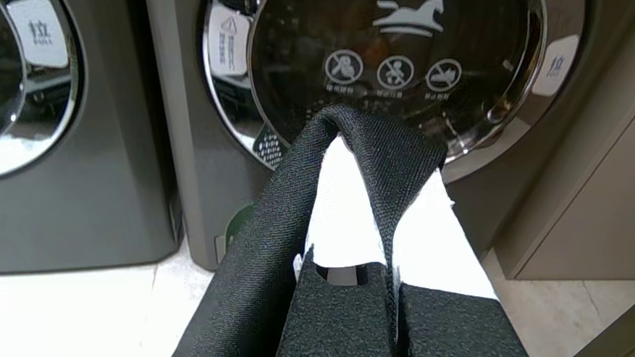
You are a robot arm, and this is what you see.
Of the pair point (160,116) and point (221,96), the one farther out is point (160,116).
In this image, the depth of point (578,67) is roughly 68.1 cm.
Of the two, point (3,115) and point (108,318), the farther is point (108,318).
The z-distance from the camera to point (553,64) is 67.0 cm.
From where the picture was taken, point (252,101) is about 68.3 cm away.
The actual distance between point (108,318) and point (252,101) is close to 57.7 cm.
